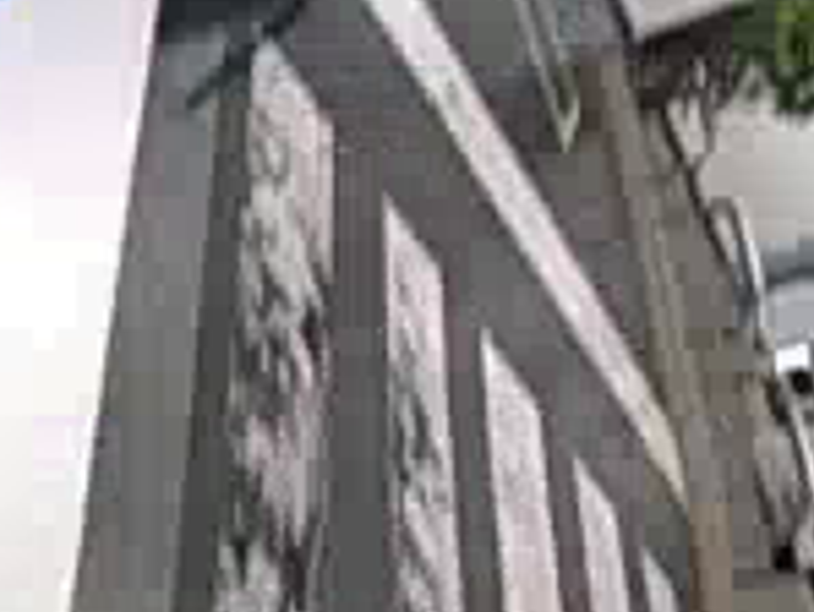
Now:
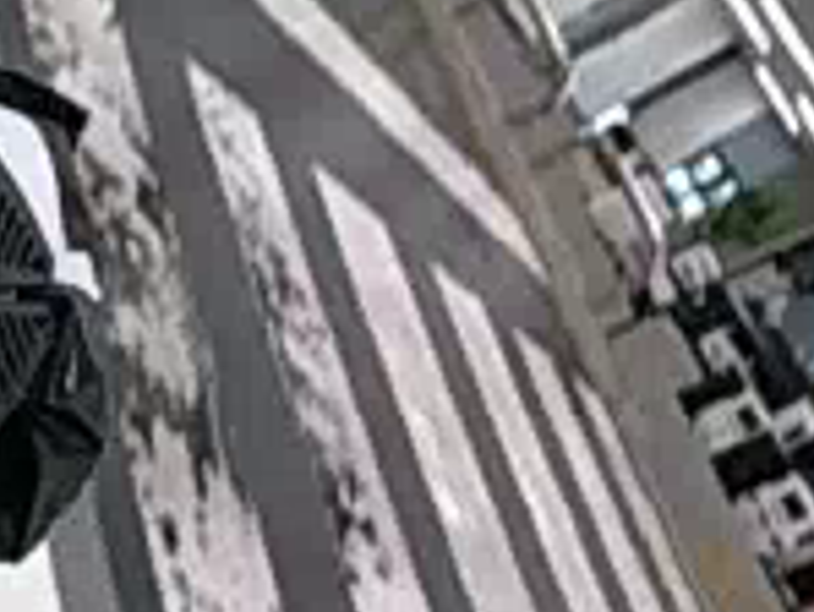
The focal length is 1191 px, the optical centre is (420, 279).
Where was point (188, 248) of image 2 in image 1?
[337, 385]
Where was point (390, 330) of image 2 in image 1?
[516, 517]
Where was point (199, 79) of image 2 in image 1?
[394, 226]
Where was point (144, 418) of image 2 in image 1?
[244, 541]
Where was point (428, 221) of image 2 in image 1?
[583, 416]
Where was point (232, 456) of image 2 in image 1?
[321, 605]
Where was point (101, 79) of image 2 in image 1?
[301, 202]
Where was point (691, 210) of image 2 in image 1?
out of view
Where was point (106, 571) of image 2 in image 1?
out of view
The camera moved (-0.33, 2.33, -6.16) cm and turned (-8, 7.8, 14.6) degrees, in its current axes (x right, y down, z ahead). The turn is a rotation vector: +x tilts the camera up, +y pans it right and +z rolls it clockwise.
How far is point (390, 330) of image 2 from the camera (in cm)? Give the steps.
Match in image 1: (516, 517)
Lens distortion: small
Without the rotation = (516, 517) rotated by (8, -7.8, -14.6) degrees = (390, 338)
Parallax in y = 338 - 330 = 8 px, too small to triangulate
Depth ≈ 386.7 cm
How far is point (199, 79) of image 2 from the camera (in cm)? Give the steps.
Match in image 1: (394, 226)
Lens distortion: small
Without the rotation = (394, 226) rotated by (8, -7.8, -14.6) degrees = (196, 87)
Parallax in y = 87 - 79 = 8 px, too small to triangulate
Depth ≈ 349.3 cm
